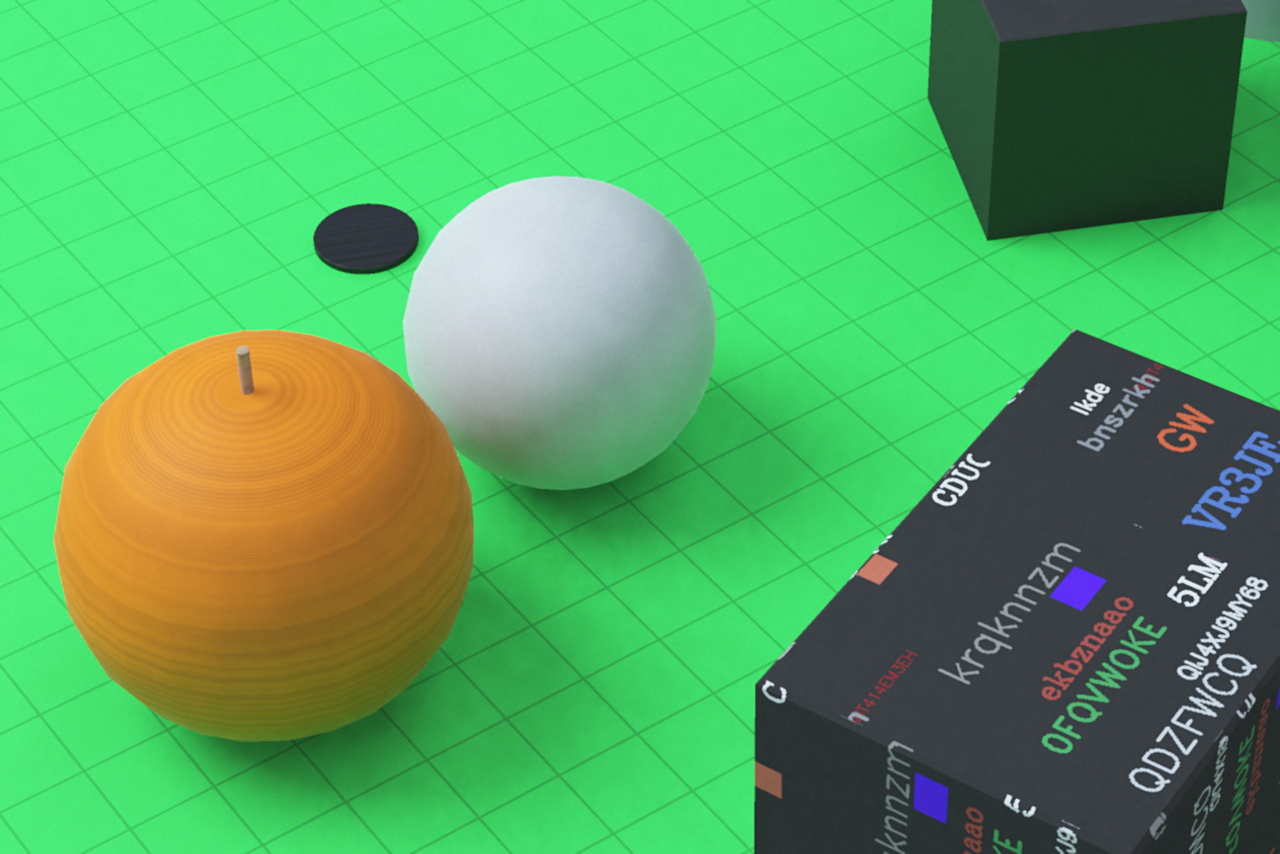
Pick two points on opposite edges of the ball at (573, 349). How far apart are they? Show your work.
True size ≈ 6.5 cm
Edges: (473, 202), (649, 459)
Size in pixels = sqrt((649 - 473)^2 + (459 - 202)^2) = 311 px
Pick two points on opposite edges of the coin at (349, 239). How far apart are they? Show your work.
True size ≈ 2.5 cm
Edges: (313, 239), (418, 239)
Size in pixels = 418 - 313 = 105 px
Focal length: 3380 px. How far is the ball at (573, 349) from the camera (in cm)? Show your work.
Distance = focal length * true size / size in pixels = 3380 * 6.5 / 311 = 70.6 cm
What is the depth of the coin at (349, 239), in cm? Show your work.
Distance = focal length * true size / size in pixels = 3380 * 2.5 / 105 = 80.5 cm
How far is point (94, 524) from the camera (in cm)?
64.2
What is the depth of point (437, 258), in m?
0.71
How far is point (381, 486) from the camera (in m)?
0.64
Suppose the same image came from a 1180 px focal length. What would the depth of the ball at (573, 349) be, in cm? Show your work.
Distance = focal length * true size / size in pixels = 1180 * 6.5 / 311 = 24.7 cm
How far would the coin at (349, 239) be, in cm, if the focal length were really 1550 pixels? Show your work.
Distance = focal length * true size / size in pixels = 1550 * 2.5 / 105 = 36.9 cm
